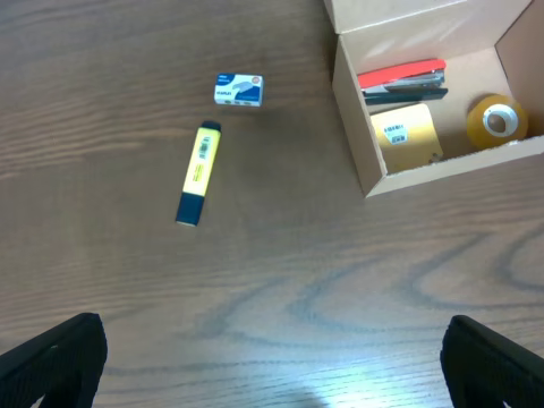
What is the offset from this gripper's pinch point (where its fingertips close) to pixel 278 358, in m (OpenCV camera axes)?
(0.008, 0.125, 0.282)

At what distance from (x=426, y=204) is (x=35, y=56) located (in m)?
0.51

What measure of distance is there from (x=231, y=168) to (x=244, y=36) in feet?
0.53

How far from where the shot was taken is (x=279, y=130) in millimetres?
417

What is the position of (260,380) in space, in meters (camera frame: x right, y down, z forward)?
(-0.012, 0.180, 0.375)

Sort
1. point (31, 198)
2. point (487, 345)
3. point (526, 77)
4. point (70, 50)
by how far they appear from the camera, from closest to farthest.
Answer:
point (487, 345)
point (526, 77)
point (31, 198)
point (70, 50)

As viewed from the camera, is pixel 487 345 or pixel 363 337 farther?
pixel 363 337

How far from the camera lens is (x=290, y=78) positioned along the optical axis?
426 mm

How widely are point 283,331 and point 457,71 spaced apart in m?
0.34

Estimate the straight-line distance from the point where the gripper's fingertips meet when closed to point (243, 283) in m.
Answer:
0.30

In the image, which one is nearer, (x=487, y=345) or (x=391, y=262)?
(x=487, y=345)

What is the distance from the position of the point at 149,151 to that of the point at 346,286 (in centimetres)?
26.8

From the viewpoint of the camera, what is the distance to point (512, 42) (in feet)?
1.23

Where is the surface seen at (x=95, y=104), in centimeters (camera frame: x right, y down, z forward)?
(-21.3, -12.0, 44.2)

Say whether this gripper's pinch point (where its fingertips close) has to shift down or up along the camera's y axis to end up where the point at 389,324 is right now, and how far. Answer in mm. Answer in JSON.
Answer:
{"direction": "down", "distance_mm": 89}

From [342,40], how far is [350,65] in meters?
0.03

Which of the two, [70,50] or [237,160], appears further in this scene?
[70,50]

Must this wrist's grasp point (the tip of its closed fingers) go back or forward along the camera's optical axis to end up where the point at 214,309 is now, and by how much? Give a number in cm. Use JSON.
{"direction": "forward", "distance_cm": 29.5}

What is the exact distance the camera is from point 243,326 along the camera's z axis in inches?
15.16

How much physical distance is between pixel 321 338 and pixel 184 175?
0.23 m

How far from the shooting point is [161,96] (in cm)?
43.6

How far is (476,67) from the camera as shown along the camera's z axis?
0.41 metres

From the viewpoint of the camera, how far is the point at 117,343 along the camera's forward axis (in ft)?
1.29

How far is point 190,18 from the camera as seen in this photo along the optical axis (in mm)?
450

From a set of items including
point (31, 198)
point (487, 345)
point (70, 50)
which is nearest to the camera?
point (487, 345)

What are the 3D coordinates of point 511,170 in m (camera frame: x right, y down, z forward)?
(0.253, -0.035, 0.387)

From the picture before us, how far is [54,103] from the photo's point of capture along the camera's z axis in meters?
0.45
